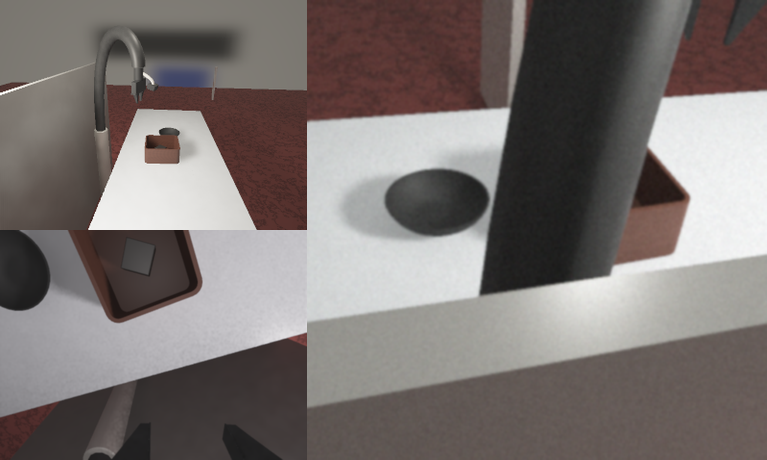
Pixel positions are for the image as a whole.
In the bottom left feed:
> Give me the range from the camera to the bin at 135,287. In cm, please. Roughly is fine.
36 cm
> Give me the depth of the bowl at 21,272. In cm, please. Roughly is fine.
35 cm
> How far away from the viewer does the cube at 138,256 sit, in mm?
297 mm
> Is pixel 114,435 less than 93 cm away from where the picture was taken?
yes
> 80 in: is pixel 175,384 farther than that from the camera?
no
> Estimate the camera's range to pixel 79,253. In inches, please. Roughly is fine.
10 in
